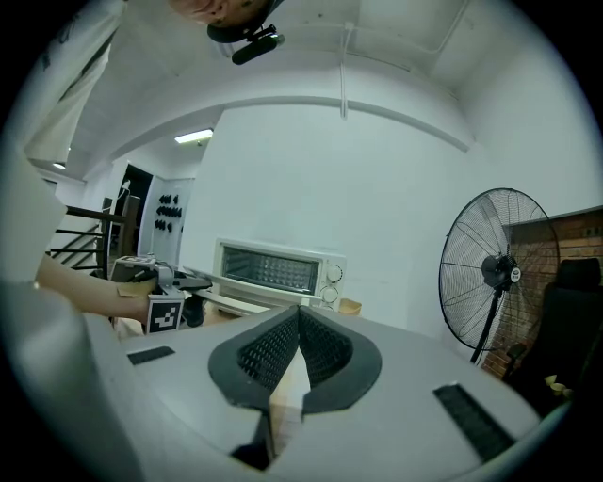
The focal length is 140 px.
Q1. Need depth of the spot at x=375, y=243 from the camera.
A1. It's about 29.1 in away.

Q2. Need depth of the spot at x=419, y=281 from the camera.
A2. It's about 27.5 in away.

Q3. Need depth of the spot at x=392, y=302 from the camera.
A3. It's about 27.7 in away.

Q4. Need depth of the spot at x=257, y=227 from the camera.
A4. It's about 31.4 in away.

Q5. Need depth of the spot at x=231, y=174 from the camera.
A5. It's about 33.2 in away.

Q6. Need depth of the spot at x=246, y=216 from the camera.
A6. It's about 31.9 in away.

